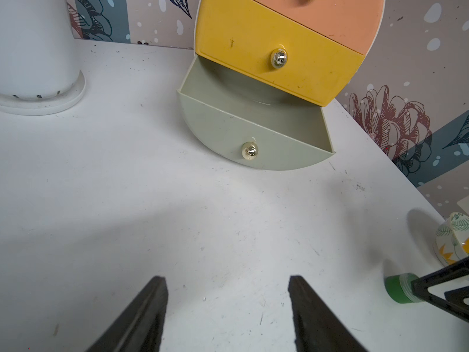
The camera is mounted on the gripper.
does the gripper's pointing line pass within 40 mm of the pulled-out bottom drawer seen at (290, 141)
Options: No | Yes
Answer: No
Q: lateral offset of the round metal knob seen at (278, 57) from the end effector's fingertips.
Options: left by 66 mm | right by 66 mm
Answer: right by 66 mm
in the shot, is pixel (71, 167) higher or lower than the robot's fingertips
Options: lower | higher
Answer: higher
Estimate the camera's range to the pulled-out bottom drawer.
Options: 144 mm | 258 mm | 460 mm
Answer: 258 mm
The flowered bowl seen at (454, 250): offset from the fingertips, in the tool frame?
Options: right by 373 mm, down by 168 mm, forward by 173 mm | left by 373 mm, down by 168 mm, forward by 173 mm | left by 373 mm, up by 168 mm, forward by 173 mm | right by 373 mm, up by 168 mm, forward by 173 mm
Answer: right by 373 mm, down by 168 mm, forward by 173 mm
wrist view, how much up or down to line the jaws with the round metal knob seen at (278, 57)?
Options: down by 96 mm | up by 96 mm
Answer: up by 96 mm
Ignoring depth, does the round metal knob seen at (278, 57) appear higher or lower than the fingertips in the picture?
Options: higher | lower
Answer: higher
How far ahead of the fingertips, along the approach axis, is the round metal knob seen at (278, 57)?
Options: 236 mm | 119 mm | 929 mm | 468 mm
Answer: 236 mm
